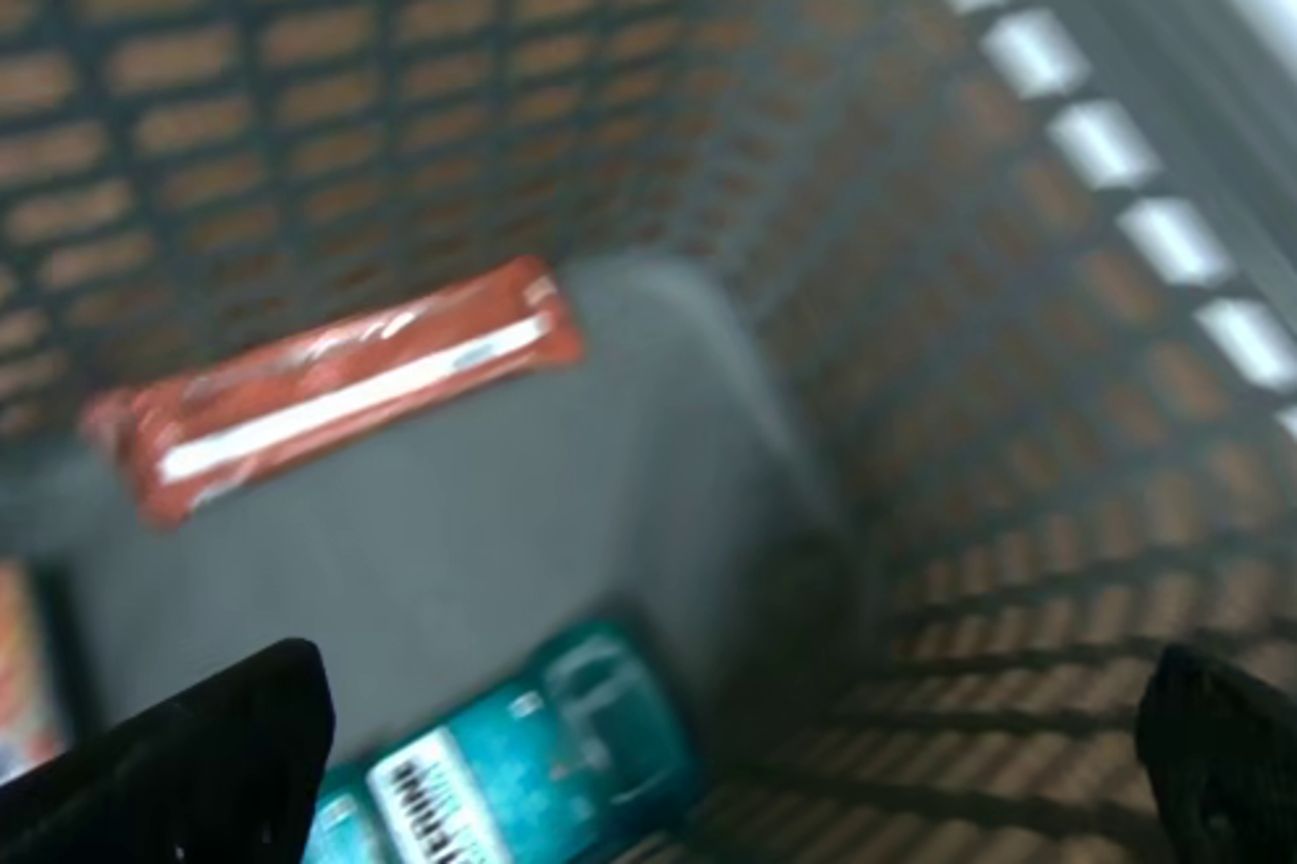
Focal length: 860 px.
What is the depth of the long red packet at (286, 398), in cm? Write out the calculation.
True span ≈ 17.7 cm
Edge pixels: (120, 467), (555, 288)
Apparent span = sqrt((555 - 120)^2 + (467 - 288)^2) = 470 px
Depth = focal length * true span / apparent span = 860 * 17.7 / 470 = 32.4 cm
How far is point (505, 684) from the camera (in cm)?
30.4
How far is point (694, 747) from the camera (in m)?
0.338
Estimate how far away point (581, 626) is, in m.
0.341
